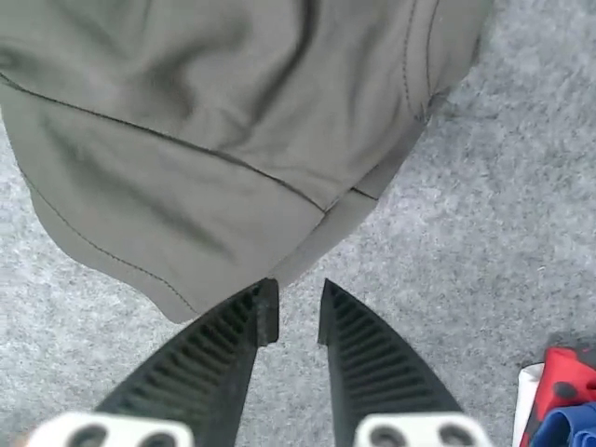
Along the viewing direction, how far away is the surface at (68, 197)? Approx. 19.5 cm
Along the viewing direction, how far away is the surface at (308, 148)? Approx. 18.7 cm
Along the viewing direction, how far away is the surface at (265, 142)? Approx. 18.6 cm
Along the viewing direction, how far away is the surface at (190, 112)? Approx. 18.1 cm
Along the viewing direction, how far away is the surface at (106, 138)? Approx. 18.5 cm
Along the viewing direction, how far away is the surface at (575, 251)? Approx. 20.7 cm
